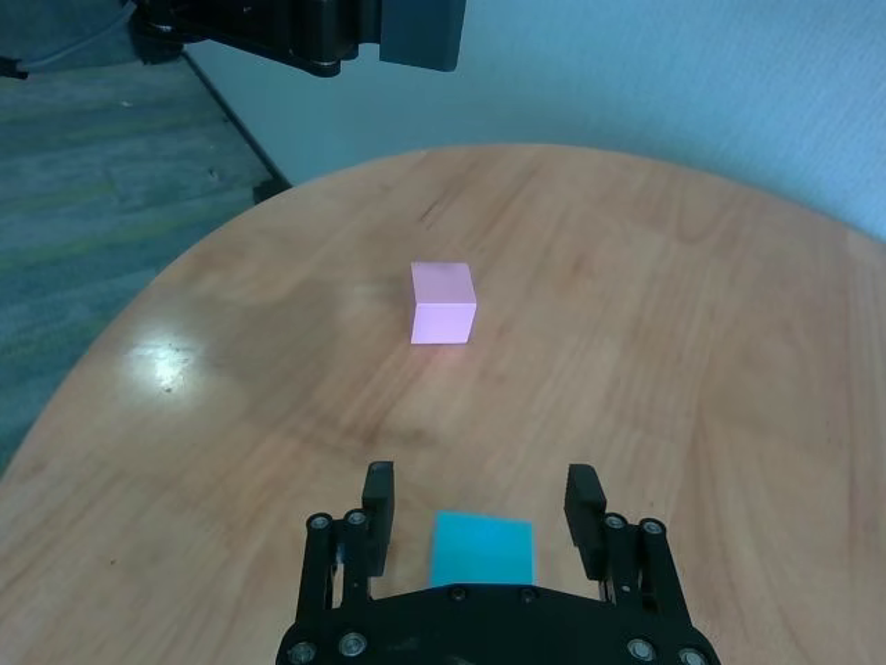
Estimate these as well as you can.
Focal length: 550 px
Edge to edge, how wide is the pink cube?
Roughly 1.1 in.
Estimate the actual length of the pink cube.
Roughly 1.6 in.
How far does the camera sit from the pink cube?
Roughly 10.7 in.
